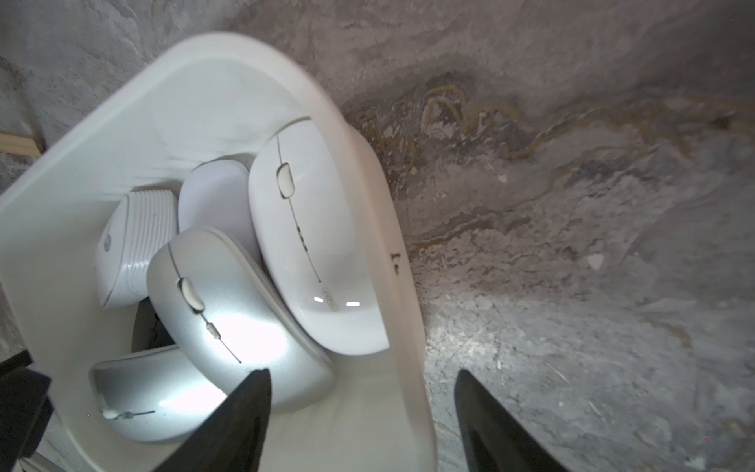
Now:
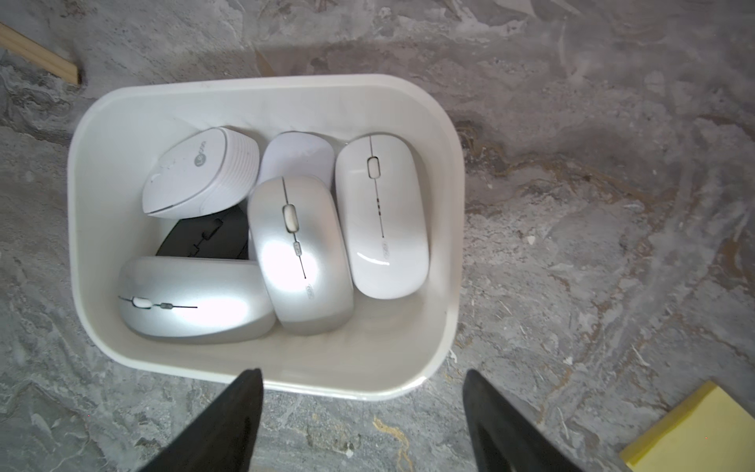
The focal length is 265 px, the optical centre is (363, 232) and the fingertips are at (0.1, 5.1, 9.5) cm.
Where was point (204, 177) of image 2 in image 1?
[115, 262]
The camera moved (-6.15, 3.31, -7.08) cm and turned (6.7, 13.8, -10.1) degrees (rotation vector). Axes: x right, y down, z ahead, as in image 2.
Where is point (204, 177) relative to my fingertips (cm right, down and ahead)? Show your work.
Same point in image 1: (115, 262)
Lens distortion: small
Corrected for the turn = (115, 262) rotated by (-6.7, -13.8, 10.1) degrees = (-54, 243)
Shift in x = -54 - 204 = -258 px
Pixels from centre = -54 - 363 = -417 px
Depth = (focal length · move right - pixels from centre · move ahead) / shift = (265 · (-6.15) - (-417) · (-7.08)) / (-258) = (-1629.75 - 2952.36) / (-258) = -4582.11 / (-258) = 17.8 cm
Right of the camera ≈ -10.6 cm
Down from the camera ≈ -3.4 cm
Offset = (right, down, depth) - fingertips = (-10.6, -3.4, 17.8) - (0.1, 5.1, 9.5) = (-10.7, -8.5, 8.3) cm
Is that point where the fingertips would close? no
